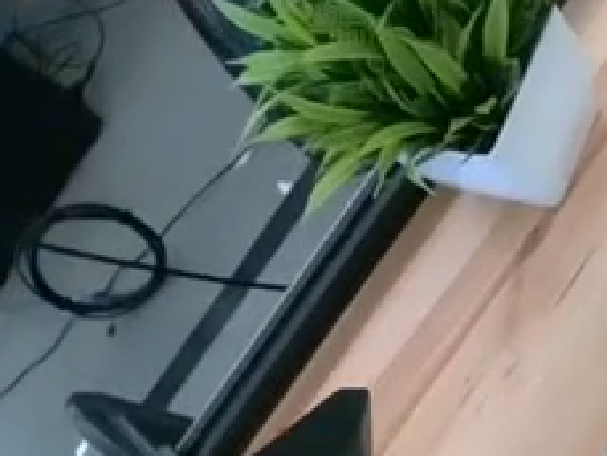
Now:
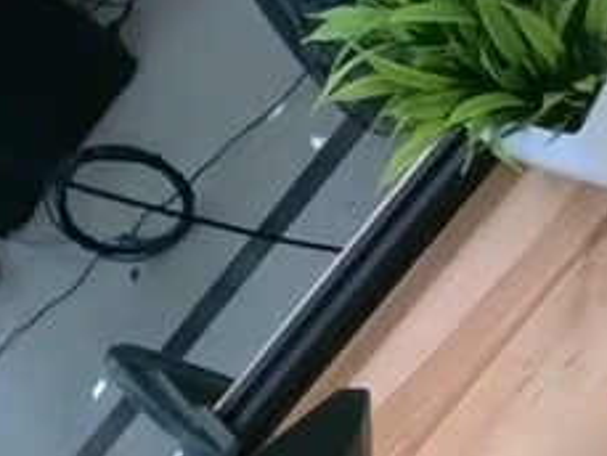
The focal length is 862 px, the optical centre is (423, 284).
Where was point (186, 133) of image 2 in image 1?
[154, 188]
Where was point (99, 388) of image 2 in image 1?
[81, 449]
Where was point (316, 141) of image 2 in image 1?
[283, 186]
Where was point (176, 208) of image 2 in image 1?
[149, 262]
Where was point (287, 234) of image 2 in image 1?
[260, 279]
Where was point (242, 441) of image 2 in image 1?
out of view
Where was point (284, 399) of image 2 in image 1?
[243, 431]
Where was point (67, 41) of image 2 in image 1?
[31, 105]
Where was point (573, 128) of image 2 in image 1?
[484, 149]
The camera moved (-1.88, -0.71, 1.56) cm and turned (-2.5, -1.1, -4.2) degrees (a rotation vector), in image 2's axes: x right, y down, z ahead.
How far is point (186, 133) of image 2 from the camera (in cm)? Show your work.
Match in image 1: (154, 188)
Lens distortion: small
With the camera's turn undone = (154, 188) rotated by (2.5, 1.1, 4.2) degrees = (180, 131)
Parallax in x = 180 - 186 = -6 px, too small to triangulate
Depth by eye ≈ 189.4 cm
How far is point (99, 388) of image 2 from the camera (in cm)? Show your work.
Match in image 1: (81, 449)
Lens distortion: small
With the camera's turn undone = (81, 449) rotated by (2.5, 1.1, 4.2) degrees = (93, 385)
Parallax in x = 93 - 99 = -6 px, too small to triangulate
Depth by eye ≈ 180.8 cm
